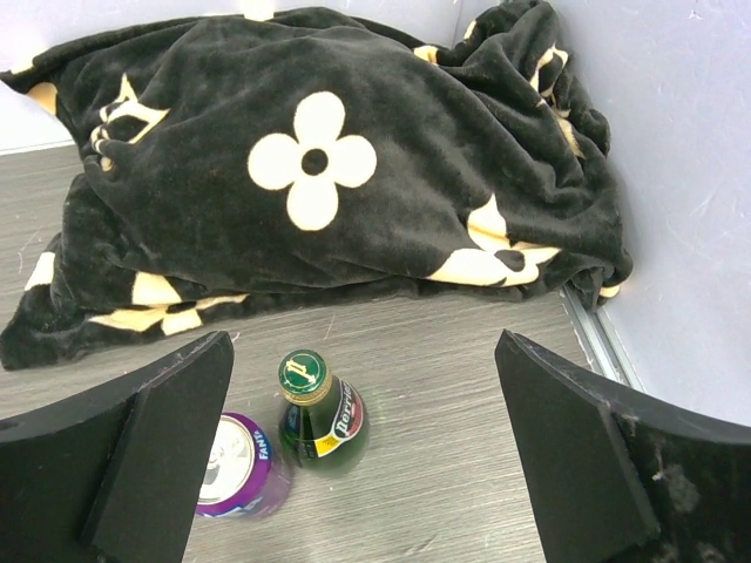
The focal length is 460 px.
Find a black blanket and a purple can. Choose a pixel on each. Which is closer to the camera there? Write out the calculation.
Black blanket: pixel (306, 157), depth ≈ 38.1 cm
Purple can: pixel (249, 480), depth ≈ 28.5 cm
Depths: 28.5 < 38.1
Closer to the camera: purple can
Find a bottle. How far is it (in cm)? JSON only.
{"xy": [324, 427], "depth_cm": 27.7}
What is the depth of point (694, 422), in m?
0.076
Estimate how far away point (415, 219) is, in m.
0.411
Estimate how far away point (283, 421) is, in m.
0.301
